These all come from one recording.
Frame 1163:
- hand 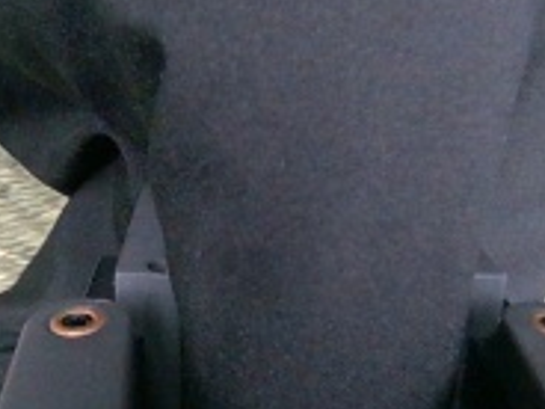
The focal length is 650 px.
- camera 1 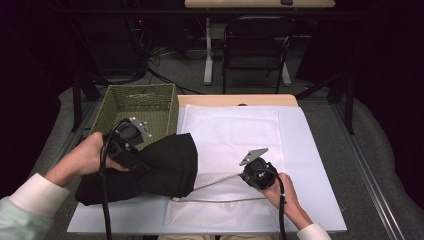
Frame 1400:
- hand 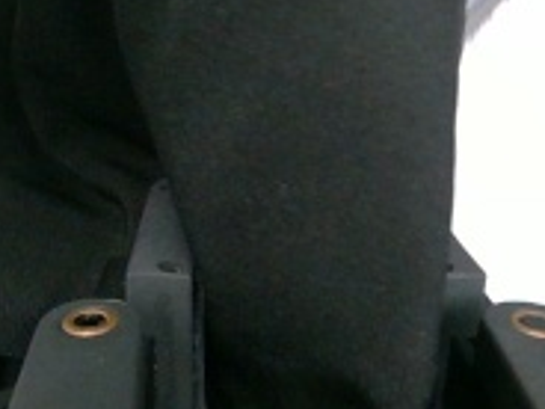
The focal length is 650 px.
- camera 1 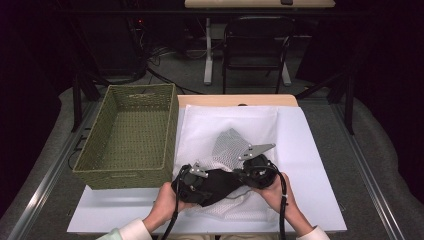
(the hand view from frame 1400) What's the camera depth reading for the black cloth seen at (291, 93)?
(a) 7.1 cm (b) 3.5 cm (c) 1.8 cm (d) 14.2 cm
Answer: a
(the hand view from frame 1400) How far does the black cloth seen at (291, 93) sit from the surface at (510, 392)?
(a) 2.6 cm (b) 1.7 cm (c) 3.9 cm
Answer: c
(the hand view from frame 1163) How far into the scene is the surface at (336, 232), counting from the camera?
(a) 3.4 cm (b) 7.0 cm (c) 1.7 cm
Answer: b
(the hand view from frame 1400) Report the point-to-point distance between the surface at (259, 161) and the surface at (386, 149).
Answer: 1.4 cm
